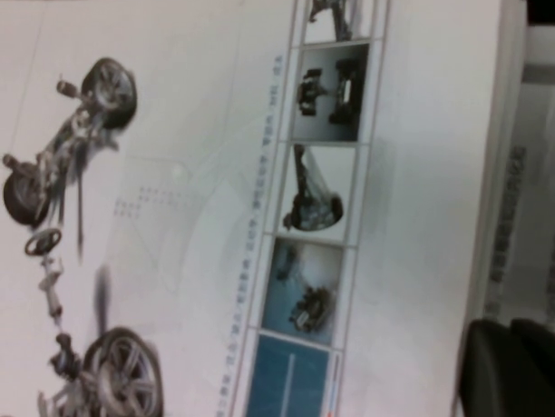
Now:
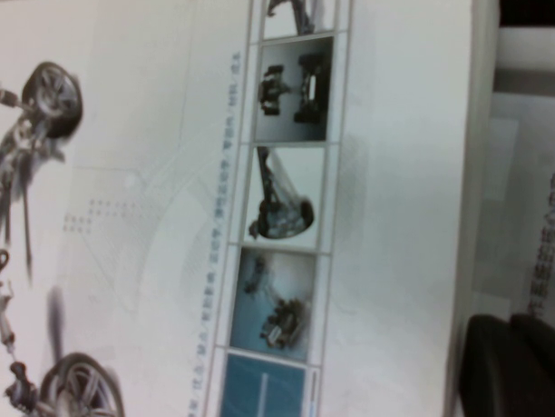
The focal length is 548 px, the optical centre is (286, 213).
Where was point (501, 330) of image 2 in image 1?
on the gripper
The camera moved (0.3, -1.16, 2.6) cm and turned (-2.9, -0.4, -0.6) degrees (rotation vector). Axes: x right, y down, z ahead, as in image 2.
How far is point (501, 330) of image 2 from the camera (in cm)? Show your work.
Match in image 1: it moves with the camera, so can't triangulate
Depth ≈ 10.8 cm
